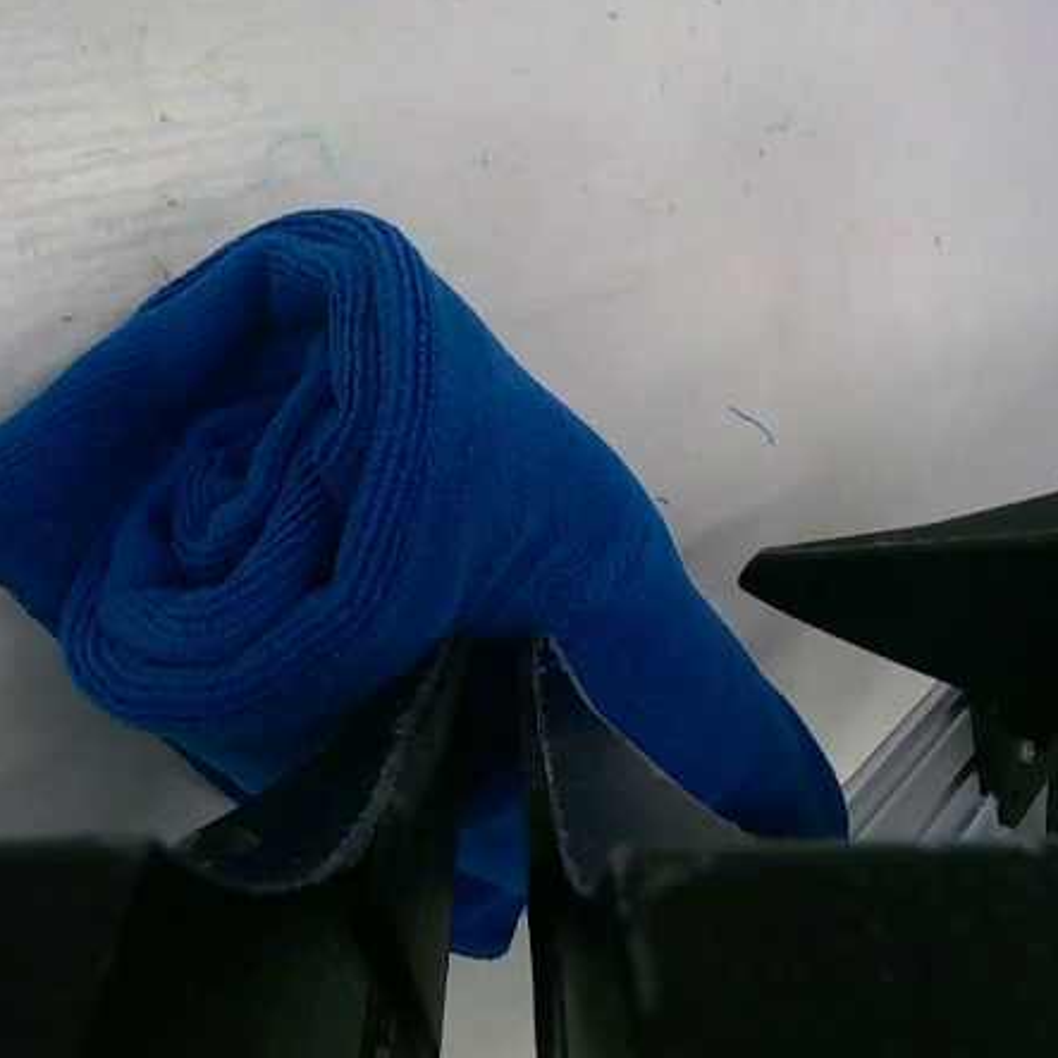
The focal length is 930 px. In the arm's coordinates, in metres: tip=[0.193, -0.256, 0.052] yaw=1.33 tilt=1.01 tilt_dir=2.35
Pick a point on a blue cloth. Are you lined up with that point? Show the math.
Blue cloth: pixel (299, 478)
Going straight down, the gripper lands at: (348, 609)
Gap right in the picture: about -0.036 m
Gap up in the picture: about 0.027 m
Picture right, in the arm's axes = (cos(yaw), sin(yaw)) = (cos(1.33), sin(1.33)) = (0.238, 0.971)
Picture up, in the arm's axes = (-sin(yaw), cos(yaw)) = (-0.971, 0.238)
Move = gap right * picture right + gap up * picture up = -0.036 * (0.238, 0.971) + 0.027 * (-0.971, 0.238) = (-0.035, -0.029) m
Goal = tip + move = (0.193, -0.256) + (-0.035, -0.029) = (0.158, -0.285) m
Distance to move = sqrt((-0.035)^2 + (-0.029)^2) = 0.045 m
Lined up (within 0.02 m)? 0.045 >= 0.02, so no
